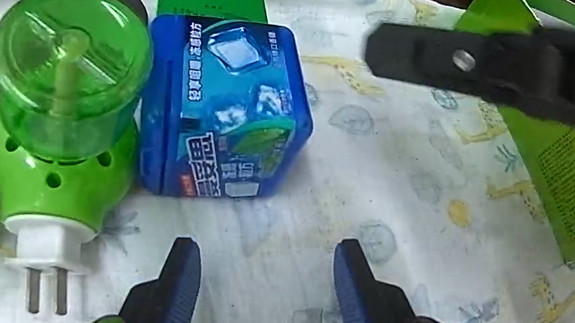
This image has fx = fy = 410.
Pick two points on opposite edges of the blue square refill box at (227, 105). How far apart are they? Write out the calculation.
Physical span ≈ 6.9 cm
Edge pixels: (221, 198), (233, 20)
Apparent span = √((233 − 221)² + (198 − 20)²) = 178 px
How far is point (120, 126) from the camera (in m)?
0.108
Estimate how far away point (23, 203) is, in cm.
10.8
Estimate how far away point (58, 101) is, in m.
0.085
